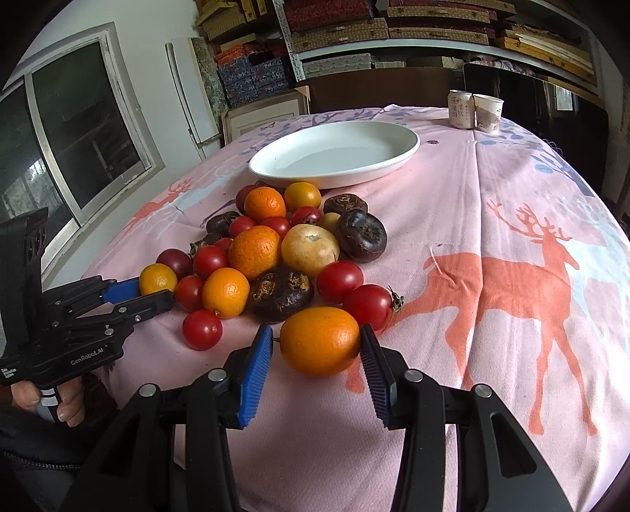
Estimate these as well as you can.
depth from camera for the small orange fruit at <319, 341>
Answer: Approximately 4.1 inches.
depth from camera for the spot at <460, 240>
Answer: Approximately 7.0 inches.
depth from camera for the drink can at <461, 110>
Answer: Approximately 14.8 inches.
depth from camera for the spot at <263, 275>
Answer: Approximately 6.8 inches.
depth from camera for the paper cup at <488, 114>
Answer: Approximately 13.4 inches.
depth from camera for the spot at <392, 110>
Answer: Approximately 22.7 inches.
